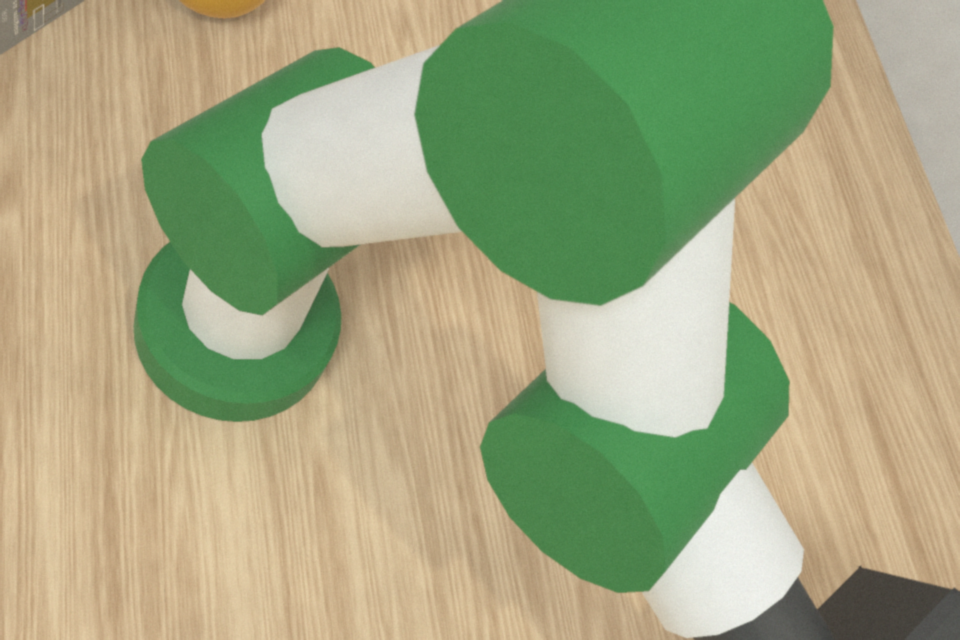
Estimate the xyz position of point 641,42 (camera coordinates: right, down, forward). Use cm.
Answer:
(3.7, -6.3, 23.1)

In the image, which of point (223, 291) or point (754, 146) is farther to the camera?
point (223, 291)

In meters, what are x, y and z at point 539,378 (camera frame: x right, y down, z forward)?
(0.021, 0.021, 0.362)

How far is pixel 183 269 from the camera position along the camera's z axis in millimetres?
514

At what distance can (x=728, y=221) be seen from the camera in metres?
0.29

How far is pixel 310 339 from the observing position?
522mm

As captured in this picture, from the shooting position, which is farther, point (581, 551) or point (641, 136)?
point (581, 551)

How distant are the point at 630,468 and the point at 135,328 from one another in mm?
297

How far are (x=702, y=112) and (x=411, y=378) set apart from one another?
14.11 inches

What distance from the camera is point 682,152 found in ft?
0.76

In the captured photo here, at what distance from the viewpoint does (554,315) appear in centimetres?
30.9

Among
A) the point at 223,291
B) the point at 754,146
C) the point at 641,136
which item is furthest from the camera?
the point at 223,291

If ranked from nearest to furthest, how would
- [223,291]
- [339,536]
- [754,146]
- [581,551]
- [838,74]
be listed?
[754,146]
[581,551]
[223,291]
[339,536]
[838,74]

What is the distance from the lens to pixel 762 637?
1.193 ft

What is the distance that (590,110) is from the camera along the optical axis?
0.23 meters

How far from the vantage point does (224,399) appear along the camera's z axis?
1.628 ft

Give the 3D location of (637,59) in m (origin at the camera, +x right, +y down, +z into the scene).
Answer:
(0.035, -0.058, 0.228)

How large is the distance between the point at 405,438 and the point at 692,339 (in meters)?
0.28

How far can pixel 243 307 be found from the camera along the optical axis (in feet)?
1.36

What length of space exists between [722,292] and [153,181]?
0.23 m

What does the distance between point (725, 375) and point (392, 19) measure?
426 mm

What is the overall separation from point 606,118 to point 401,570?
0.35 metres
